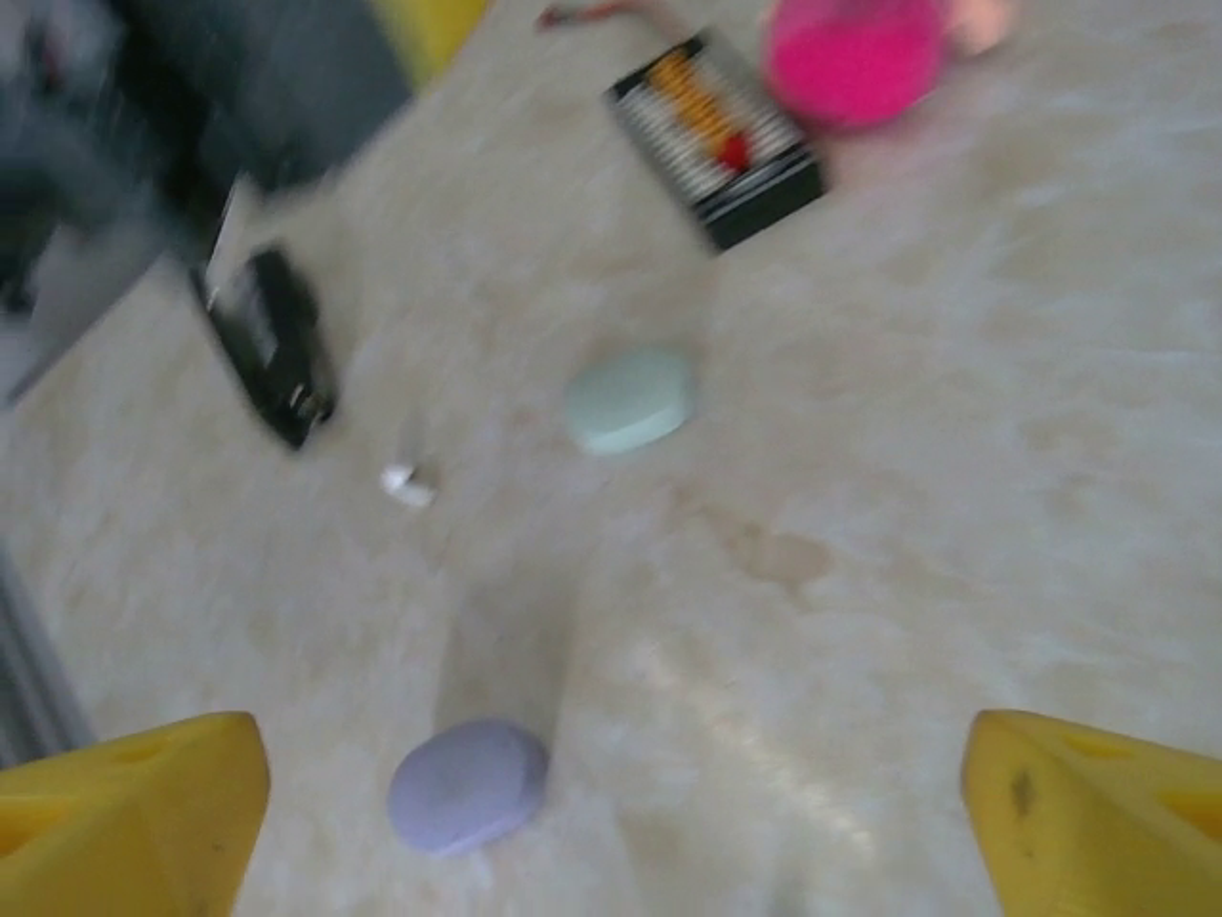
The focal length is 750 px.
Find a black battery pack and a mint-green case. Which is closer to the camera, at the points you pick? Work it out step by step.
Black battery pack: pixel (724, 119), depth: about 39.3 cm
Mint-green case: pixel (629, 400), depth: about 32.9 cm
Compare the depths: 32.9 < 39.3
Answer: mint-green case
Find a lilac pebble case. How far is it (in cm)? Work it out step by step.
Position in the image: (468, 784)
Opposite edges: (390, 820), (547, 750)
Span in pixels = sqrt((547 - 390)^2 + (820 - 750)^2) = 172 px
True span: about 6.3 cm
Distance = focal length * true span / span in pixels = 750 * 6.3 / 172 = 27.5 cm
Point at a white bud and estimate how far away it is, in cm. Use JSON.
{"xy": [405, 484], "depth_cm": 37.4}
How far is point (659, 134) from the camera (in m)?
0.410
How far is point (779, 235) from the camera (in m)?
0.372
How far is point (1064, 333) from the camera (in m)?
0.301
